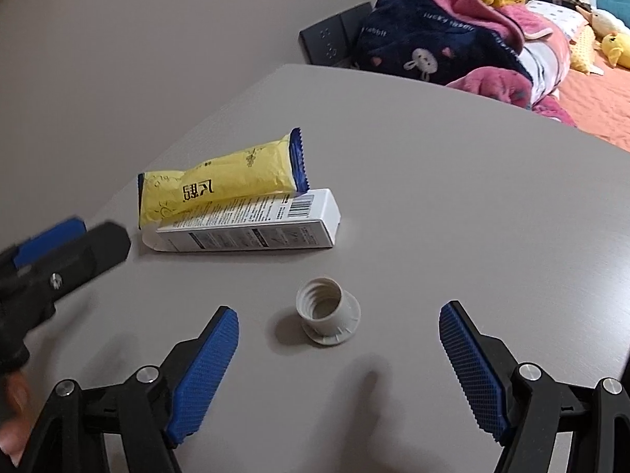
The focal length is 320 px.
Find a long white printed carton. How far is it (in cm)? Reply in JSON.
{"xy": [254, 227], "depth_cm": 19.4}
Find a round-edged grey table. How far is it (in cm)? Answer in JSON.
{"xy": [440, 189], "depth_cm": 20.5}
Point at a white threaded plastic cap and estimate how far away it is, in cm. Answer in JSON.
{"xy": [328, 310], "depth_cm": 15.8}
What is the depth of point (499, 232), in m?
0.17
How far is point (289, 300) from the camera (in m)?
0.18
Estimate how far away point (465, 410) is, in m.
0.12
